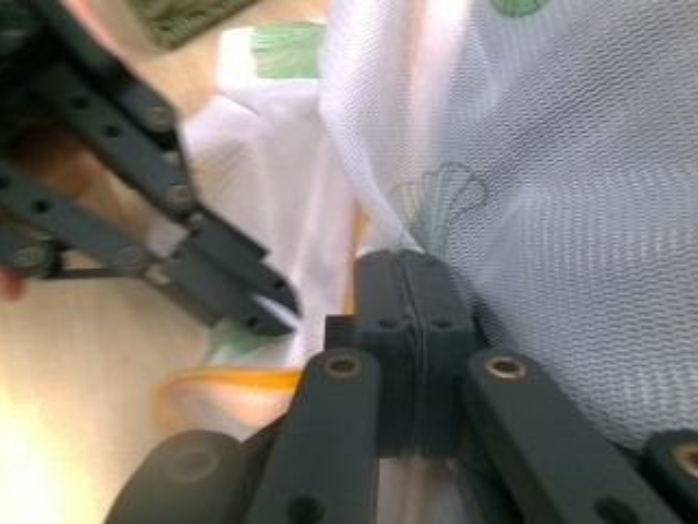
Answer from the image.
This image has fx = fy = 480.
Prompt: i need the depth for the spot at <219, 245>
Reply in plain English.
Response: The camera is 14.3 cm from the spot at <219, 245>.

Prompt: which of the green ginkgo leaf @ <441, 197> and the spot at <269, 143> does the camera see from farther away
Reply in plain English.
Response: I'd go with the spot at <269, 143>.

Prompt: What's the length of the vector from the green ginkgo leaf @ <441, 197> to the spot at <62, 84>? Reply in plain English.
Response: My estimate is 10.0 cm.

